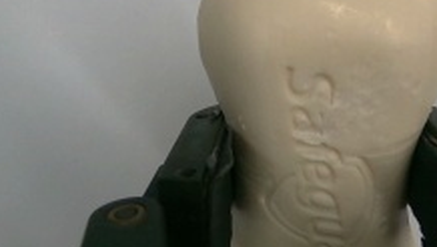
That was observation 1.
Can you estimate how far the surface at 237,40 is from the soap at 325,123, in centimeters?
Roughly 2.2 centimetres.

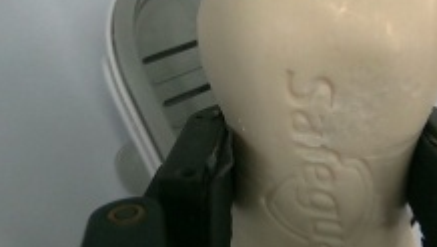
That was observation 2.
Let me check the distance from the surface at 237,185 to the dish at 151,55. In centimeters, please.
I'd say 7.6 centimetres.

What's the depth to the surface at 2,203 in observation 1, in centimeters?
The camera is 18.1 centimetres from the surface at 2,203 in observation 1.

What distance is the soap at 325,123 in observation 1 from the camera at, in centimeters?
7.9 centimetres, roughly.

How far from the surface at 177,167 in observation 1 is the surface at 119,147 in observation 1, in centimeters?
About 11.1 centimetres apart.

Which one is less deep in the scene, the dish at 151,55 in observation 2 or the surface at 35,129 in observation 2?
The dish at 151,55 in observation 2 is nearer the lens.

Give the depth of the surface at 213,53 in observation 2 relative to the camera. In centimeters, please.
Maybe 8.4 centimetres.

